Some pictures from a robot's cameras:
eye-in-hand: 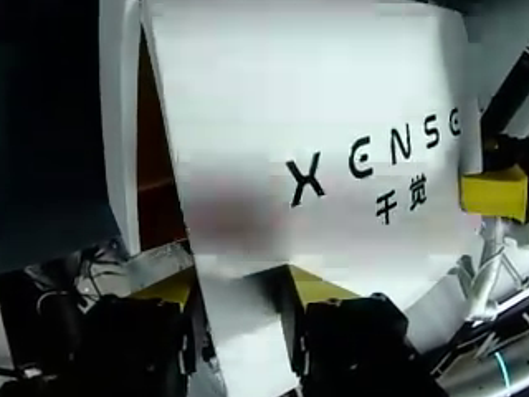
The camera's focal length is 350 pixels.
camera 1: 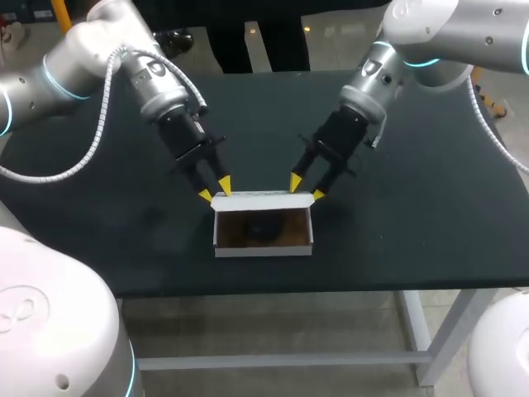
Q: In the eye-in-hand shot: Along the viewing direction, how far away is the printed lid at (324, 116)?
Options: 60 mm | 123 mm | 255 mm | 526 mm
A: 123 mm
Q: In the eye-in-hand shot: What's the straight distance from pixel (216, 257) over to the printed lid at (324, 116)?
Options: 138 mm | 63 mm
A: 63 mm
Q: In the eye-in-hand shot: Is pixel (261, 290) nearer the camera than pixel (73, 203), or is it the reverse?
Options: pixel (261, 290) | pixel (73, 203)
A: pixel (261, 290)
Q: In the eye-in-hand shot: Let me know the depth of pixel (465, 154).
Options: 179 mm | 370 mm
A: 179 mm
